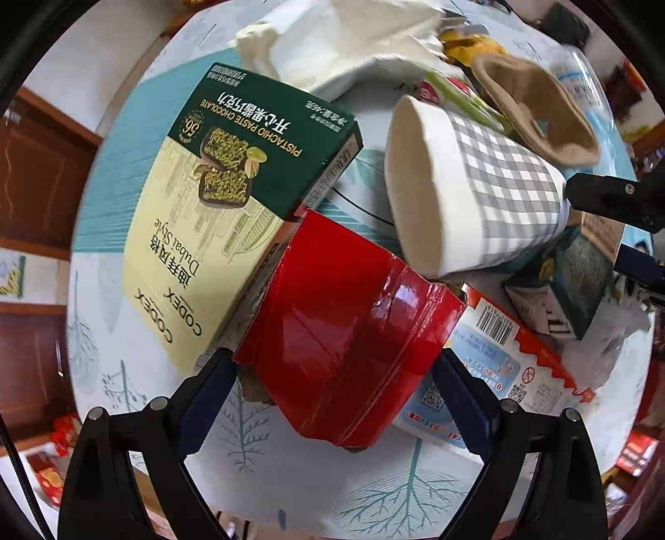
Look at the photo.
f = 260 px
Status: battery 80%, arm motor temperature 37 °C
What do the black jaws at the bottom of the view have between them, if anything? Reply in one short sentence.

They are closed around a glossy red box-like object.

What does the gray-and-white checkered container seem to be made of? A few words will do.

Fabric, with a pale lining

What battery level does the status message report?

80%

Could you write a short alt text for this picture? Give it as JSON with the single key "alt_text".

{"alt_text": "Top-down view of a cluttered round table with a black gripper at a glossy red object, beside a green and cream pastry box and a checkered fabric container."}

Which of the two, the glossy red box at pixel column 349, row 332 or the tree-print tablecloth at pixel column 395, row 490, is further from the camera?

tree-print tablecloth

